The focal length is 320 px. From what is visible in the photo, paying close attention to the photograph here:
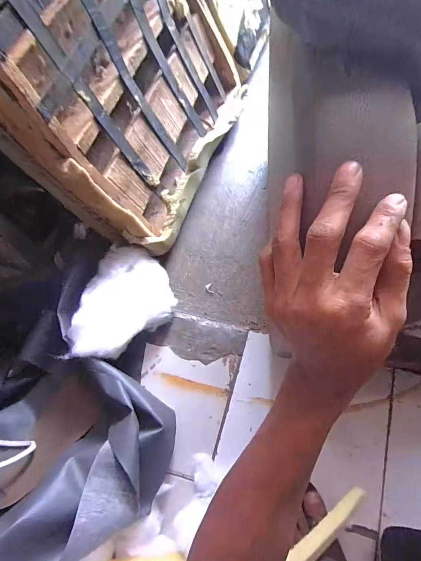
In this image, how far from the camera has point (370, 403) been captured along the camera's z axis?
570mm

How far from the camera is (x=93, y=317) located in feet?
1.982

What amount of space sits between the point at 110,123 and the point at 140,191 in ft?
0.405

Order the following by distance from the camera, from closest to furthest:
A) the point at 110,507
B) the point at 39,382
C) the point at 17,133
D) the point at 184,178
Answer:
the point at 110,507, the point at 17,133, the point at 39,382, the point at 184,178

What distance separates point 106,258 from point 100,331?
16.1 centimetres

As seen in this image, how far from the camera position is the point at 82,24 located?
0.595 m

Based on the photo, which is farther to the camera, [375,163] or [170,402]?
[170,402]

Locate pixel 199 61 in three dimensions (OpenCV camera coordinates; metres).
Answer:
(-0.021, -0.511, 0.804)

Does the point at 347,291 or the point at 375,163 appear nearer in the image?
the point at 347,291

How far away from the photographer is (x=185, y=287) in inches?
27.82

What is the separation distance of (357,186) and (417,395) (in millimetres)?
541

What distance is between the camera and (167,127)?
725mm

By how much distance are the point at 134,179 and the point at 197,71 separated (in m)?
0.348

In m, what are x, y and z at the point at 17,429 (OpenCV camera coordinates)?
(-0.346, 0.271, 0.572)

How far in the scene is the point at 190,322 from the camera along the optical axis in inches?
26.32

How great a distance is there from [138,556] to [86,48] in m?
0.827

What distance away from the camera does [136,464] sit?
454 mm

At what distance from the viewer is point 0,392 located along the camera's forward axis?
0.568m

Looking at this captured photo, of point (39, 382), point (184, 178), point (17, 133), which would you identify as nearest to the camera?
point (17, 133)

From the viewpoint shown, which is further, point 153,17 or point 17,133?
point 153,17

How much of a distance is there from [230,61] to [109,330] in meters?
0.759

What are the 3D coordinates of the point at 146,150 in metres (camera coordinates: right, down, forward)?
(-0.125, -0.257, 0.679)

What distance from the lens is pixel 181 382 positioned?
1.982ft
